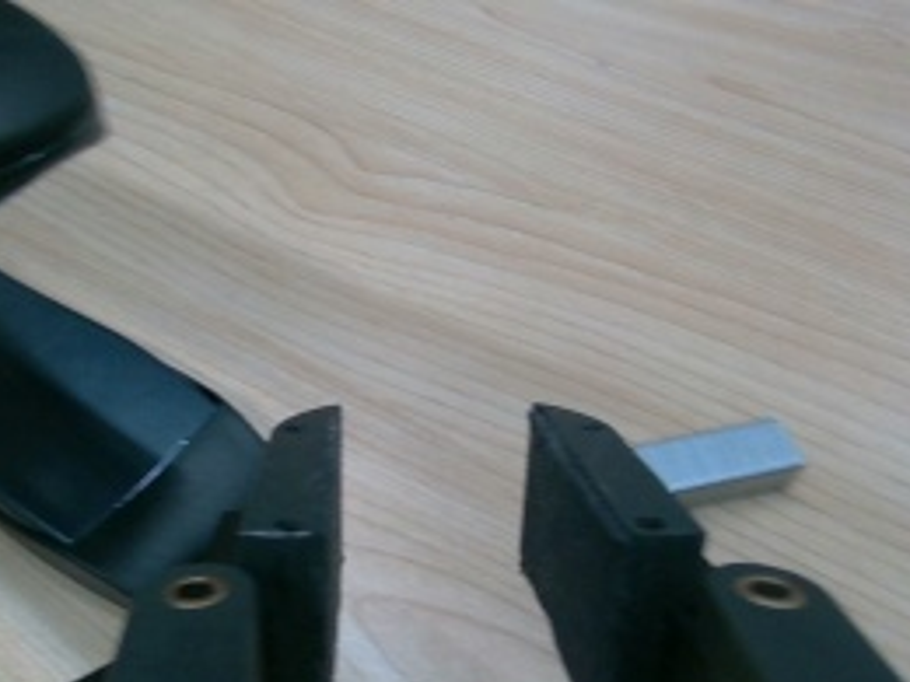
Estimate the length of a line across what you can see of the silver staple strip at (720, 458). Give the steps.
Actual span ≈ 1.4 cm
Opposite edges: (715, 432), (728, 497)
Span in pixels = √((728 − 715)² + (497 − 432)²) = 66 px
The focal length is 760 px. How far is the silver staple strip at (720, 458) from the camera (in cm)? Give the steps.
Depth = focal length × actual span / span in pixels = 760 × 1.4 / 66 = 16.1 cm
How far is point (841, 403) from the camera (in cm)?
17.9
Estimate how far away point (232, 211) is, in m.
0.23
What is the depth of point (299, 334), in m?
0.20
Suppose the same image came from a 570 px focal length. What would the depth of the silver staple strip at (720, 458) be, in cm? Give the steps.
Depth = focal length × actual span / span in pixels = 570 × 1.4 / 66 = 12.1 cm
